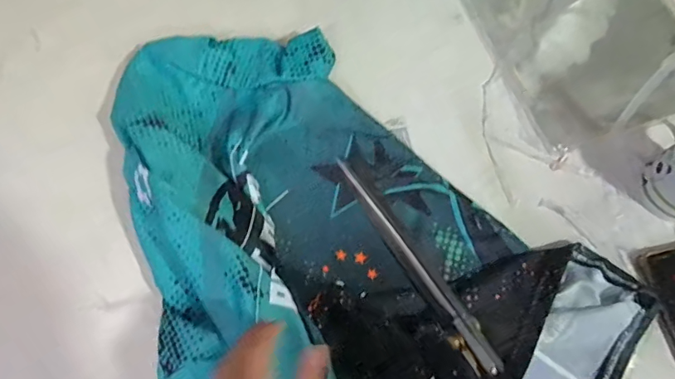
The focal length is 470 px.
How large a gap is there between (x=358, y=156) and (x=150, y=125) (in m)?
0.231

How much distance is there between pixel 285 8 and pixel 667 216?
20.91 inches

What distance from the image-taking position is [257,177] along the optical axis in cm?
55.0

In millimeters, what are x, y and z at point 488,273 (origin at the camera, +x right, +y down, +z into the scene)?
(159, 90, 495)

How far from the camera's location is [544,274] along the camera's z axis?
0.490 meters

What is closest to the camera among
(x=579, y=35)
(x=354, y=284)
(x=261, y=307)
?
(x=261, y=307)

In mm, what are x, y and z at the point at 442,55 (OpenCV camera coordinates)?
(136, -172, 625)

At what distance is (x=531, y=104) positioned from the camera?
579 millimetres

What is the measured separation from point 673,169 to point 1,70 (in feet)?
2.558

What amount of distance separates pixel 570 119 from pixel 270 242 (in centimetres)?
38.5

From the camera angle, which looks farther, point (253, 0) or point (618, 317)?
point (253, 0)

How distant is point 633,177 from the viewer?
55.8 centimetres

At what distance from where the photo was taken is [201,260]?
445 mm

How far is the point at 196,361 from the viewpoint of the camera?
429 mm

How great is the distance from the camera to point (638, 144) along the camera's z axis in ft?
1.870

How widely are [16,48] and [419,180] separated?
0.527 meters

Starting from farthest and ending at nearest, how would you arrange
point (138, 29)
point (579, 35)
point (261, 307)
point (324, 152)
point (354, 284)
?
point (579, 35)
point (138, 29)
point (324, 152)
point (354, 284)
point (261, 307)

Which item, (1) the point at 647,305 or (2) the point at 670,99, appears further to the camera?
(2) the point at 670,99

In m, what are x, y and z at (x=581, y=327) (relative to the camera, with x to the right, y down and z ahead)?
(0.250, 0.143, 0.477)

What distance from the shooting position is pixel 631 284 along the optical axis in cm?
48.9

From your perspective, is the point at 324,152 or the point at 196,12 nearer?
the point at 324,152

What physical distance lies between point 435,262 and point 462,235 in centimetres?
4.2

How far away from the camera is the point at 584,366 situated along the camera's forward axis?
0.464 meters
